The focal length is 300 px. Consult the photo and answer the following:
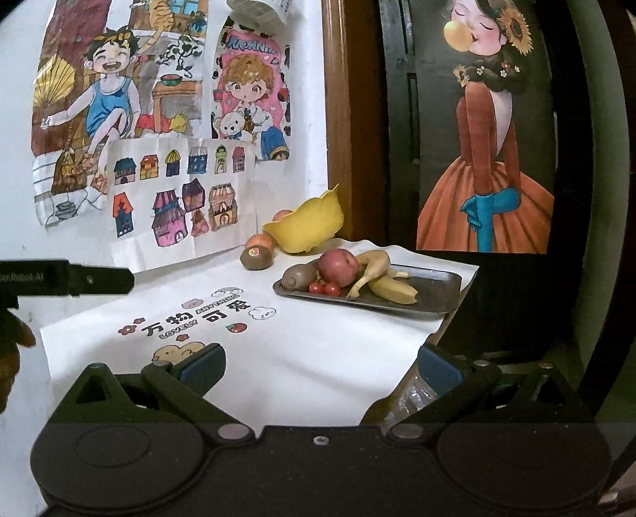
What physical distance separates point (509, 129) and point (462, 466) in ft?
3.88

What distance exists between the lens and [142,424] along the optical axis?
0.05 metres

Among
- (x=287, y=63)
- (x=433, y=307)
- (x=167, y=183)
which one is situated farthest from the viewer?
(x=287, y=63)

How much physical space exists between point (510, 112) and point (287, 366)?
44.44 inches

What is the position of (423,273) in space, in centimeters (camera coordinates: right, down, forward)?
(19.7, -0.3, 55.4)

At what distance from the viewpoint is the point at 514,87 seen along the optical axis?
77.1cm

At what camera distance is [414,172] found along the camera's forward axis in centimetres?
94.4

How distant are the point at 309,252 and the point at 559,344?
1423mm

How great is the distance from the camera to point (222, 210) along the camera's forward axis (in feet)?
2.15

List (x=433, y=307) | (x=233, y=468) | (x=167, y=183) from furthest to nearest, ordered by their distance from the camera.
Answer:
(x=167, y=183)
(x=433, y=307)
(x=233, y=468)

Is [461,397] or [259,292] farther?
[259,292]

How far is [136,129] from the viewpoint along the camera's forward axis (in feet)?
1.45

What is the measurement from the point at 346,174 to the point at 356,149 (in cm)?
8.4

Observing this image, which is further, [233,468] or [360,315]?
[360,315]

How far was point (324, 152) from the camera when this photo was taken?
0.83m

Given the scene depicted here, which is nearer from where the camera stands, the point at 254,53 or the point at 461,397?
the point at 461,397

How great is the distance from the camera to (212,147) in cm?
58.9

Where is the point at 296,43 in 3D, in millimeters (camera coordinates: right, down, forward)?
(-76, -690, 687)

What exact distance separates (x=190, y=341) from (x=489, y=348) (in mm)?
1266

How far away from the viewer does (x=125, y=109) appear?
1.334ft

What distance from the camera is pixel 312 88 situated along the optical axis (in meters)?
0.77

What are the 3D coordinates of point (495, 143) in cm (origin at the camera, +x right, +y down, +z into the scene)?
(62.6, -47.5, 86.4)

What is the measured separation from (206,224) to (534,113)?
47.11 inches
